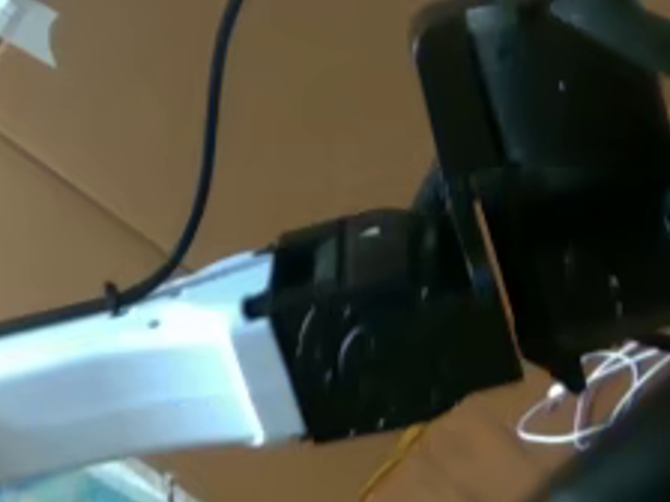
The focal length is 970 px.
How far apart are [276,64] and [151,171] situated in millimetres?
165

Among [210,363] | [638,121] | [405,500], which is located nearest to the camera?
[638,121]

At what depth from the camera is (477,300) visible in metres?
0.314

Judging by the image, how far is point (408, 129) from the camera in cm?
100.2

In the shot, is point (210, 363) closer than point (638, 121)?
No

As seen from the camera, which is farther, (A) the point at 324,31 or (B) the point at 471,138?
(A) the point at 324,31

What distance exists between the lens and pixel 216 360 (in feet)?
1.075

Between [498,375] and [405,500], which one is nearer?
[498,375]

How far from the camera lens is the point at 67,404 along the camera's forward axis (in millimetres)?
337

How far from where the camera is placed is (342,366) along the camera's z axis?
1.065 ft

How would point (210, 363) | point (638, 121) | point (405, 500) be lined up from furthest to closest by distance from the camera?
1. point (405, 500)
2. point (210, 363)
3. point (638, 121)

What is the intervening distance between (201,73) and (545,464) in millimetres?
484

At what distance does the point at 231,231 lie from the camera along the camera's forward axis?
3.260ft

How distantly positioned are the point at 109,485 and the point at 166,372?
2.450 ft

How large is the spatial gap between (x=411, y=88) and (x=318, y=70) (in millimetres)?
94

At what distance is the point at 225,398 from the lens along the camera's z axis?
33.3cm

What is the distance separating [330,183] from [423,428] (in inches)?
10.72

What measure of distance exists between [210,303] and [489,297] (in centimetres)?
9.5

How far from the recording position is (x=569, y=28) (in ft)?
0.963

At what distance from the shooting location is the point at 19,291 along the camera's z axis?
38.13 inches

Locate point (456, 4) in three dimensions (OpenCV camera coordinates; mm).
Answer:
(36, -77, 315)

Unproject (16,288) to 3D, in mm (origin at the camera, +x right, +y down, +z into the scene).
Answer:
(-329, 38, 968)

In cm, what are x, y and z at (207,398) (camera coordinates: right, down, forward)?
(-4.4, 5.1, 33.3)
